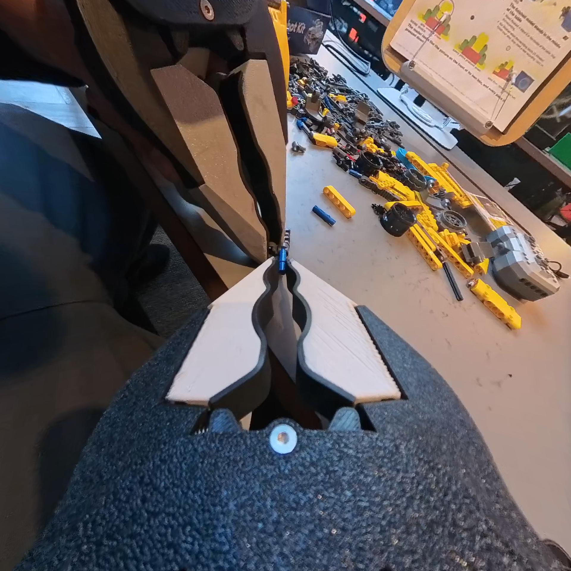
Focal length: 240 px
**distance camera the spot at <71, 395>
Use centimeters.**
15.1 cm.

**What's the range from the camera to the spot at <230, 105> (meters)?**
0.120 m.

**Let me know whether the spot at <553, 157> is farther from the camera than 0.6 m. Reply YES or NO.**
YES.

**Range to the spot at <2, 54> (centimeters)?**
13.1 cm.

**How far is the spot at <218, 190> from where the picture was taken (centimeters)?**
11.3 cm.

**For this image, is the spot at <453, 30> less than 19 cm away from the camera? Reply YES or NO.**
NO.

